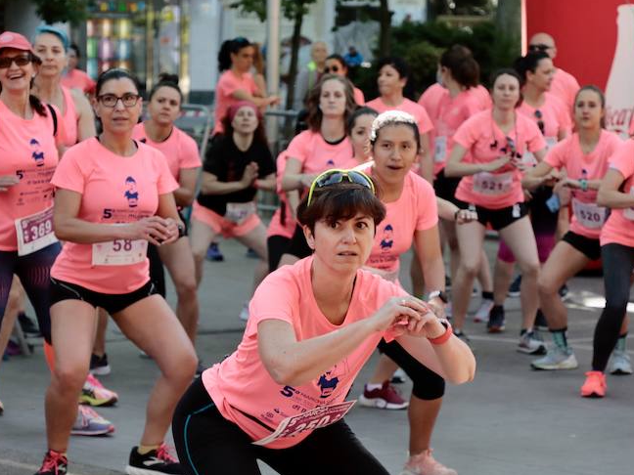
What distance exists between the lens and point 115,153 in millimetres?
7567

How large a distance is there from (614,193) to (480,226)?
182 cm

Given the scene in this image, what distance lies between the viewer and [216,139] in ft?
36.9

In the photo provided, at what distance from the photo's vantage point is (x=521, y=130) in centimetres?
1132

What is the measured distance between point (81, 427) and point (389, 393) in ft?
5.95

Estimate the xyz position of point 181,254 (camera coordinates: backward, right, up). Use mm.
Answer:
(-9848, -813, -103)

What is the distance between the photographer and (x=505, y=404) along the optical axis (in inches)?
371

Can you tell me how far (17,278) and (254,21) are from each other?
44932 mm

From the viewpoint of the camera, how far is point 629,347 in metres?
11.5

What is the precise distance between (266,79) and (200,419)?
44.4 ft

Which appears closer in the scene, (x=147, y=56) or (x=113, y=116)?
(x=113, y=116)

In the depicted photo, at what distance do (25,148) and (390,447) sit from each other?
93.3 inches

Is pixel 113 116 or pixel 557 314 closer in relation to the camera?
pixel 113 116

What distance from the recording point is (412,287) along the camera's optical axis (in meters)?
12.2

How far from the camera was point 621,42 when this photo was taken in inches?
567

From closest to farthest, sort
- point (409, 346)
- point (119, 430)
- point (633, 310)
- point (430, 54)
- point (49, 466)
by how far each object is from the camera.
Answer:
point (409, 346) < point (49, 466) < point (119, 430) < point (633, 310) < point (430, 54)

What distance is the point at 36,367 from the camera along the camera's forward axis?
10.6 metres

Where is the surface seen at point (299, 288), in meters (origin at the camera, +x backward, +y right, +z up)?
(-4.53, -0.05, -0.14)

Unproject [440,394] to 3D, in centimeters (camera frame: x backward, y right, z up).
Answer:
(-720, 55, -69)

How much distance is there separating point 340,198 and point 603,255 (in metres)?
5.58

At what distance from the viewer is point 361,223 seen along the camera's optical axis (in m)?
4.44

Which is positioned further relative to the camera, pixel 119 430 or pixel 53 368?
pixel 119 430

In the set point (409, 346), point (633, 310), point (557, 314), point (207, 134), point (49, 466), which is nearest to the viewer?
point (409, 346)
